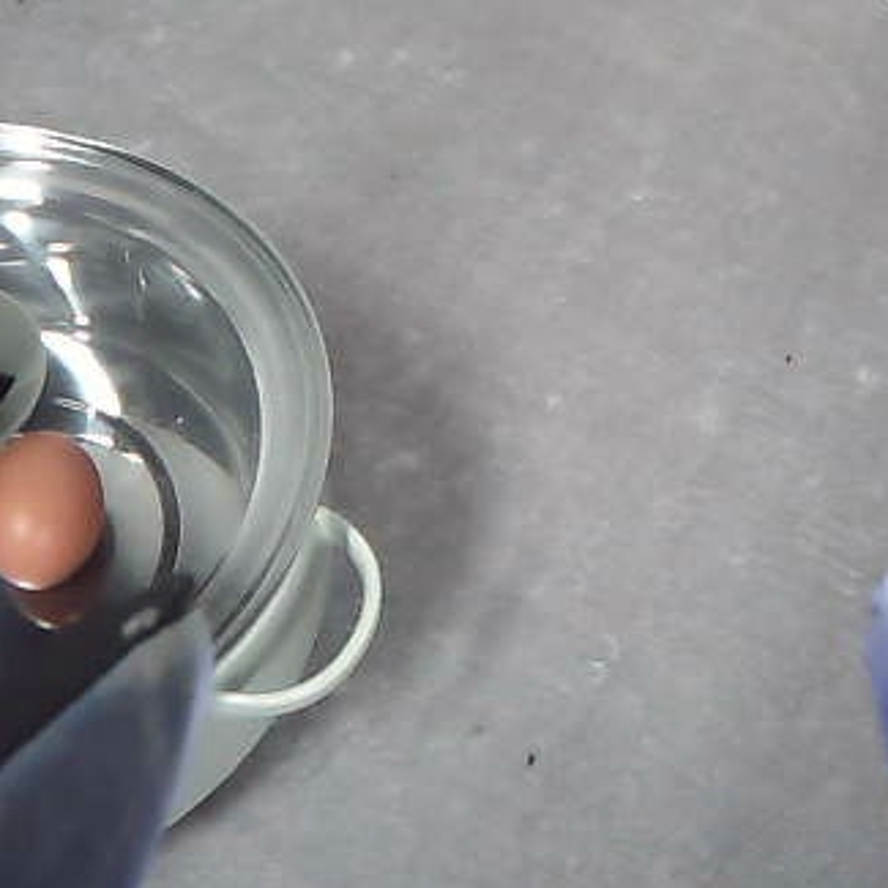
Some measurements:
Question: What distance is the brown egg from the camera at? Measure in m. Return JSON.
Answer: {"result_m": 0.430}

Question: What distance is the pot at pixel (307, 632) from the camera at? Measure in m. Return JSON.
Answer: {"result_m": 0.430}

Question: What distance is the lid from the camera at? Measure in m. Return JSON.
Answer: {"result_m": 0.476}

Question: Please say if the pot is on the left or right of the tool. Return JSON.
Answer: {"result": "left"}

Question: How much should the hand move up or down, in its own frame, to line up with the pot? Measure in m. Return JSON. Positive means up.
Answer: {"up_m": -0.169}

